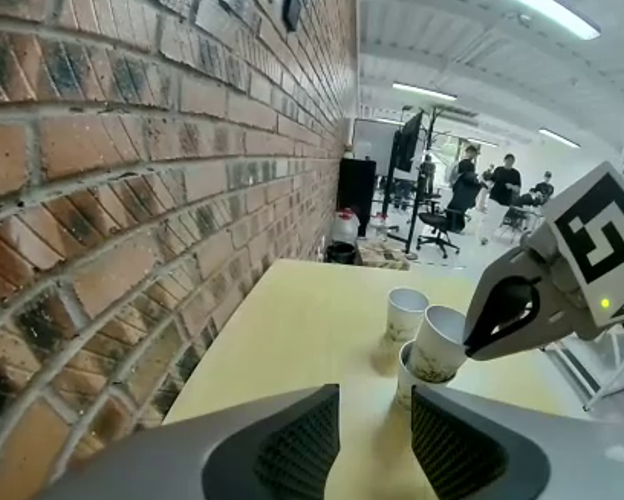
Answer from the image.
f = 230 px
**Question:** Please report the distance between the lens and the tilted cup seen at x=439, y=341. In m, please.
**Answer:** 0.189 m

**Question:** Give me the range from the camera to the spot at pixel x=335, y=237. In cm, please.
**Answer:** 231.3 cm

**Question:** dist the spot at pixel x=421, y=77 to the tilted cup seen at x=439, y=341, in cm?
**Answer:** 469.8 cm

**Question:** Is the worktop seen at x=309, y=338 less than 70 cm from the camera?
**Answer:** yes

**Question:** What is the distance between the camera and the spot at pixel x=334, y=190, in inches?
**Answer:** 91.9 in

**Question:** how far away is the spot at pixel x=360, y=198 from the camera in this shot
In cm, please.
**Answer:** 262.2 cm

